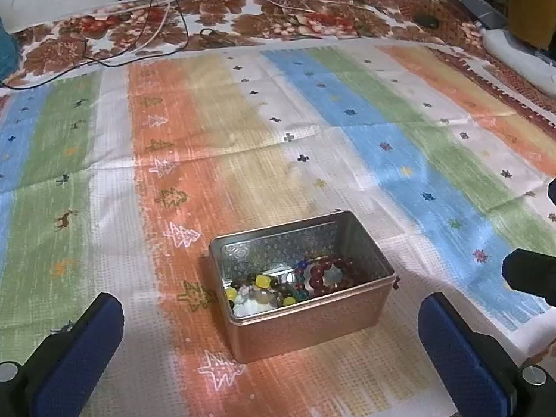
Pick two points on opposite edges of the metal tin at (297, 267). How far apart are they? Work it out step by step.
Real size ≈ 11.4 cm
Edges: (284, 222), (320, 344)
Size in the image = √((320 - 284)² + (344 - 222)²) = 127 px
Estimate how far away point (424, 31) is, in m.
1.057
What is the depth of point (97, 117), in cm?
58.3
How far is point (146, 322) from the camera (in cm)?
30.4
